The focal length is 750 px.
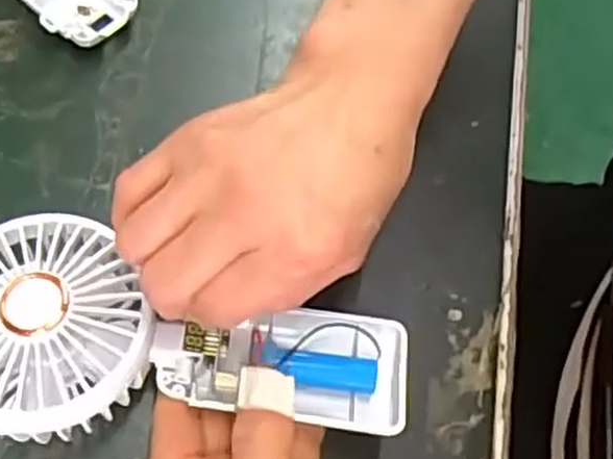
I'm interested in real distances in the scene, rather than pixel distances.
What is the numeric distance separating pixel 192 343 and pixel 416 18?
14.2 cm

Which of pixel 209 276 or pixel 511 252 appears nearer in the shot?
pixel 209 276

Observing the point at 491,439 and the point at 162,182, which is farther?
the point at 491,439

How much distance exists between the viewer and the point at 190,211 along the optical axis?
248 millimetres

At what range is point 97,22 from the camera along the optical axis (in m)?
0.386

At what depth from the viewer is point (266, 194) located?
0.787 feet

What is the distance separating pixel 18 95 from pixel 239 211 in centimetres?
18.5

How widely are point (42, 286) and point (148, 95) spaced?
13.6 cm

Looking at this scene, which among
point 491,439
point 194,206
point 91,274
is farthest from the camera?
point 491,439

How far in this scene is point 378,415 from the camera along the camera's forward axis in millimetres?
291

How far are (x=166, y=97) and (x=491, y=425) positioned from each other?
21.4 cm

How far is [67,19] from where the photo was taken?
37.2 cm

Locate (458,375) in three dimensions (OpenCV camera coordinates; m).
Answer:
(0.064, 0.063, 0.343)

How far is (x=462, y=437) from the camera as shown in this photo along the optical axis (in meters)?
0.331

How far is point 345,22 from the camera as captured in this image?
0.894 feet

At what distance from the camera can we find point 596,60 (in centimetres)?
150.2

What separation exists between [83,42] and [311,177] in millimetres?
184

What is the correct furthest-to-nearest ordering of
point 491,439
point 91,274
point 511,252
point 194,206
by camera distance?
point 511,252
point 491,439
point 91,274
point 194,206

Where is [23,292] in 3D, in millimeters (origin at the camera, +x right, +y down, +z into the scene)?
(-107, 24, 273)

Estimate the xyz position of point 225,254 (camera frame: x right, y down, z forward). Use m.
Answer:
(-0.027, 0.008, 0.247)

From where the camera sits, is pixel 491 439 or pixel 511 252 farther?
pixel 511 252

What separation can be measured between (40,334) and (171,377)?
0.052 m

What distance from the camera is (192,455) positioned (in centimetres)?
27.4
